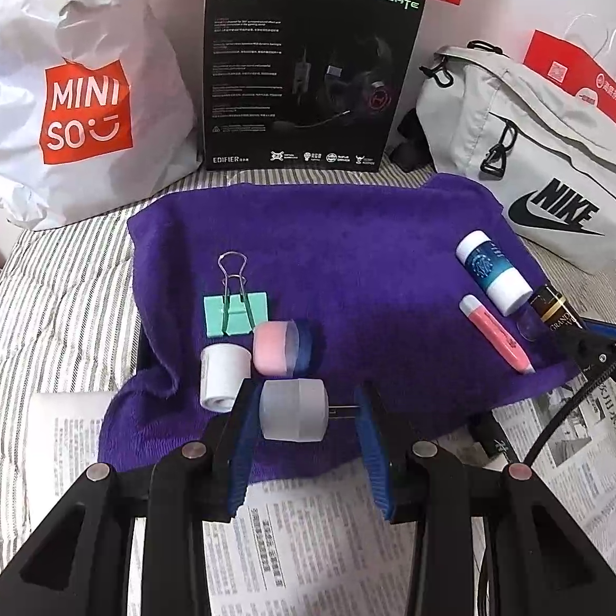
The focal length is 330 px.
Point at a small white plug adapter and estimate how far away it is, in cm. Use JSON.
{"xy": [294, 410], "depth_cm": 10.5}
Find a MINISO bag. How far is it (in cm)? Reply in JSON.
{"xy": [85, 97], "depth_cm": 16.3}
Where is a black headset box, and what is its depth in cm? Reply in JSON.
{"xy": [308, 70], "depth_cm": 25.7}
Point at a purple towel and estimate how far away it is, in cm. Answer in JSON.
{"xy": [366, 234], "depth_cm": 28.7}
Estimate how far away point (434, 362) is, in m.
0.216
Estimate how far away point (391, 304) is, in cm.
24.3
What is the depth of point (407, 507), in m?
0.064
